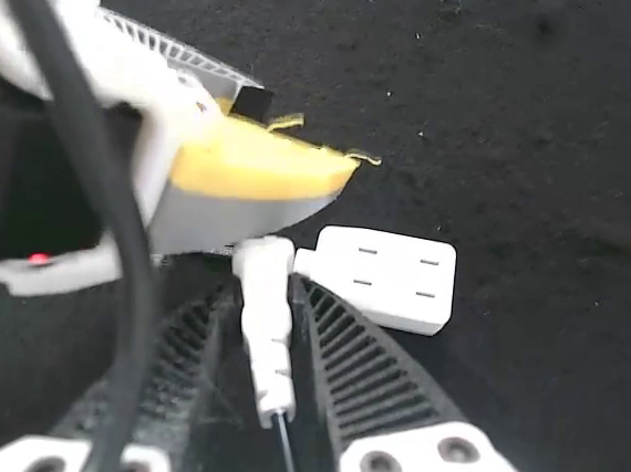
From where the camera is, is the white plug at 267,333 the more distant one compared to the spot at 587,429? Write 1 for yes and 0 for no.
Answer:
0
From where the camera is, is the spot at 622,77 the more distant one compared to the white socket at 381,278? Write 1 for yes and 0 for no.
Answer:
1
From where the camera is, is the spot at 68,241 the more distant one compared to the spot at 603,439? Write 1 for yes and 0 for no.
Answer:
0
From where the camera is, is the spot at 422,83 the more distant one compared to the spot at 254,201? Write 1 for yes and 0 for no.
Answer:
1
3.3 in — is the spot at 570,259 closer than that to the camera? Write 1 for yes and 0 for no.
Answer:
0
If you stretched a string from the spot at 422,83 straight to the white plug at 267,333, how long would it be? Give it in inches.
Answer:
about 6.6 in
